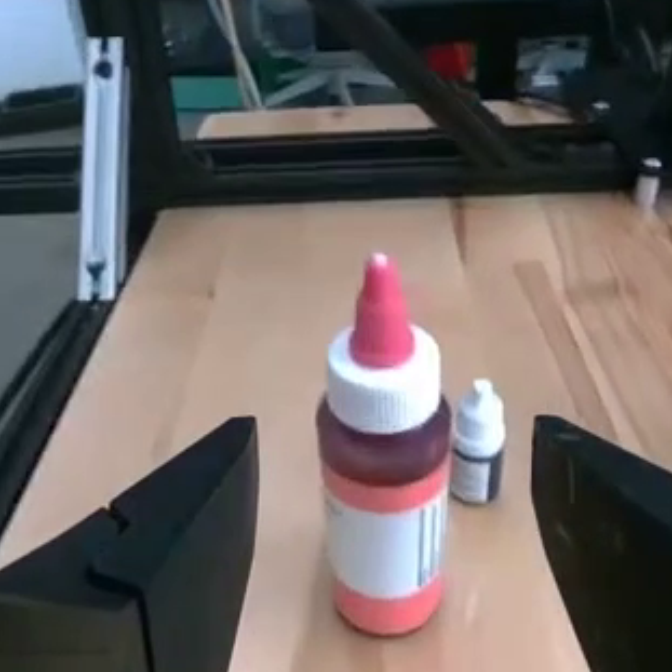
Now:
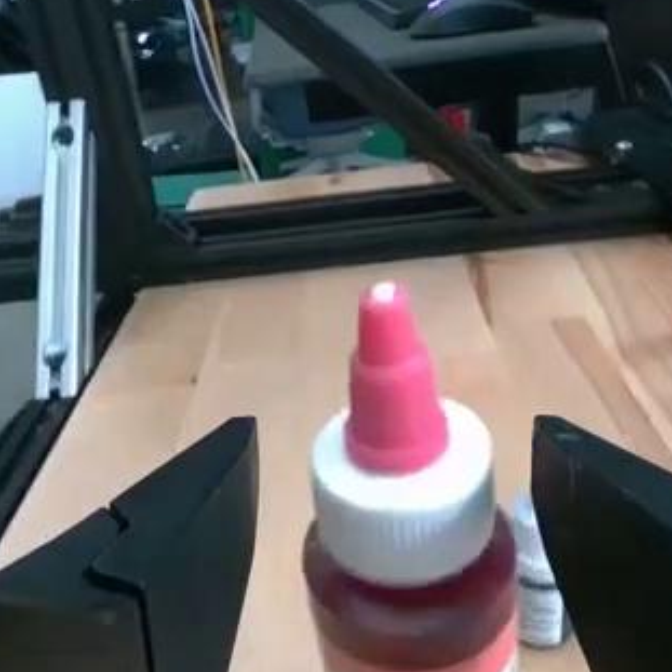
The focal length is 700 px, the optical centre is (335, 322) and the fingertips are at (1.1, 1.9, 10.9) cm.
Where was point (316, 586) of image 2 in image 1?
[323, 431]
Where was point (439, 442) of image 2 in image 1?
[408, 356]
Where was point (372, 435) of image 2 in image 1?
[368, 346]
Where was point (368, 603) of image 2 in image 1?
[355, 443]
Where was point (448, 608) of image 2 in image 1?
[404, 449]
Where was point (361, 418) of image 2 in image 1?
[361, 336]
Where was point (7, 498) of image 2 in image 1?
[62, 383]
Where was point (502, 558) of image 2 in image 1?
[441, 425]
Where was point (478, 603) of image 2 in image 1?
[423, 449]
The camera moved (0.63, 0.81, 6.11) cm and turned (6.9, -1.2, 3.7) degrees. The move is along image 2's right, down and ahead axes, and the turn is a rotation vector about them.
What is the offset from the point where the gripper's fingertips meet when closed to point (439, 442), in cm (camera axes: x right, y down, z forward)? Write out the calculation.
In image 1: (408, 356)
Lens distortion: small, but the parallax is too slight for a reliable depth
Depth by eye ≈ 9.7 cm
Right of the camera = (x - centre x) * depth / focal length = (439 - 335) * 9.7 / 700 = 1.4 cm
Down from the camera = (y - centre y) * depth / focal length = (442 - 322) * 9.7 / 700 = 1.7 cm
From the fingertips = (right, down, depth) - fingertips = (1.4, 1.7, 9.7) - (1.1, 1.9, 10.9) = (0.3, -0.2, -1.2) cm
Would closing now pinch that exact spot? yes
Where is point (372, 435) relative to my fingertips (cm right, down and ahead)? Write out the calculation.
In image 1: (368, 346)
Lens distortion: small, but the parallax is too slight for a reliable depth
Depth by eye ≈ 9.5 cm
Right of the camera = (x - centre x) * depth / focal length = (372 - 335) * 9.5 / 700 = 0.5 cm
Down from the camera = (y - centre y) * depth / focal length = (435 - 322) * 9.5 / 700 = 1.5 cm
From the fingertips = (right, down, depth) - fingertips = (0.5, 1.5, 9.5) - (1.1, 1.9, 10.9) = (-0.6, -0.4, -1.4) cm
Would closing now pinch that exact spot? yes
